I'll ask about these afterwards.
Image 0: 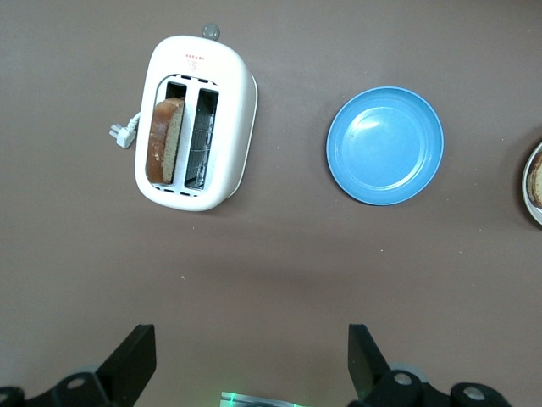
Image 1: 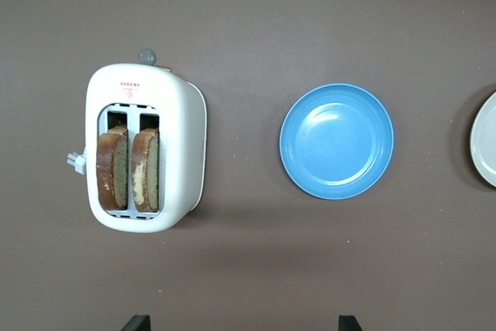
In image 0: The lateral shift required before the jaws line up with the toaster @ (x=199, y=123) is 90 mm left.
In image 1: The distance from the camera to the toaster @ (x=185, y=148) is 426 mm.
